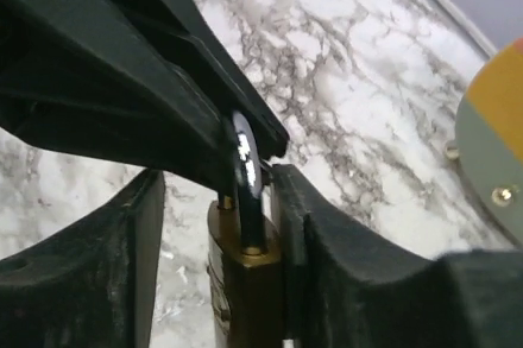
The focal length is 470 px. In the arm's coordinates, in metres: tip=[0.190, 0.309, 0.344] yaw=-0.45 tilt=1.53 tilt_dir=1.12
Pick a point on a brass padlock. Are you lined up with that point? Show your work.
Brass padlock: pixel (244, 266)
Spot straight below the gripper: (218, 171)
Gap right in the picture ≈ 0.003 m
Gap up in the picture ≈ -0.039 m
Picture right, in the arm's axes = (cos(yaw), sin(yaw)) = (cos(-0.45), sin(-0.45)) = (0.900, -0.435)
Picture up, in the arm's axes = (-sin(yaw), cos(yaw)) = (0.435, 0.900)
Move = gap right · picture right + gap up · picture up = 0.003 · (0.900, -0.435) + (-0.039) · (0.435, 0.900) = (-0.014, -0.036) m
Goal = tip + move = (0.190, 0.309) + (-0.014, -0.036) = (0.176, 0.273) m
Length of the move = √((-0.014)² + (-0.036)²) = 0.039 m
Lined up (within 0.02 m)? 0.039 ≥ 0.02, so no
